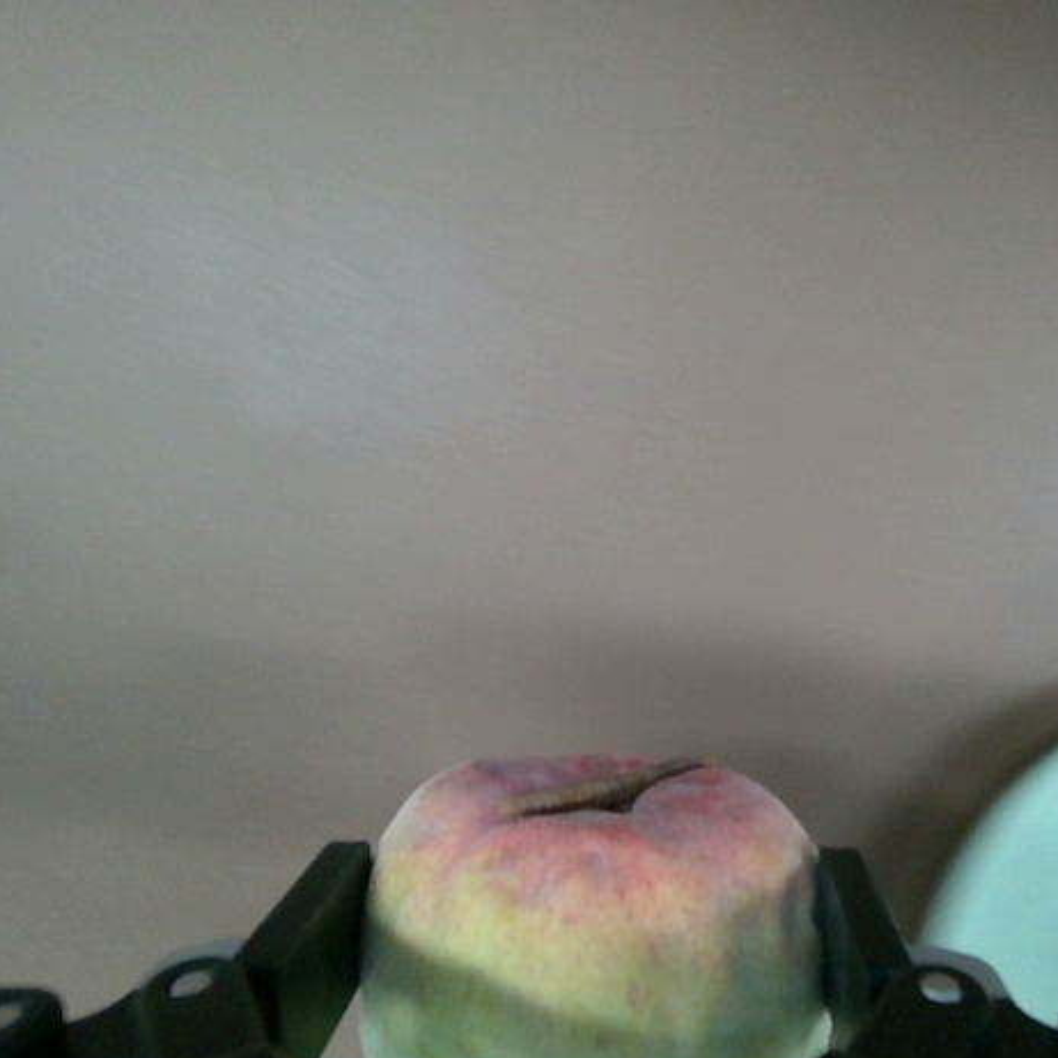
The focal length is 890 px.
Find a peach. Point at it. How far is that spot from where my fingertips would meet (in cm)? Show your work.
Where the fingertips would meet: at (601, 877), depth ≈ 16.4 cm
Peach: at (593, 921), depth ≈ 12.6 cm
Ahead = object depth - fingertip depth = 12.6 - 16.4 = -3.8 cm
Right of the fingertips ≈ 0.1 cm
Down from the fingertips ≈ -0.8 cm
Total distance = sqrt(ahead^2 + right^2 + down^2) = sqrt((-3.8)^2 + 0.1^2 + (-0.8)^2) = 3.9 cm
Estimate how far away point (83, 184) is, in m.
0.30
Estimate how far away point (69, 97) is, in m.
0.30
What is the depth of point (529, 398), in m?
0.31
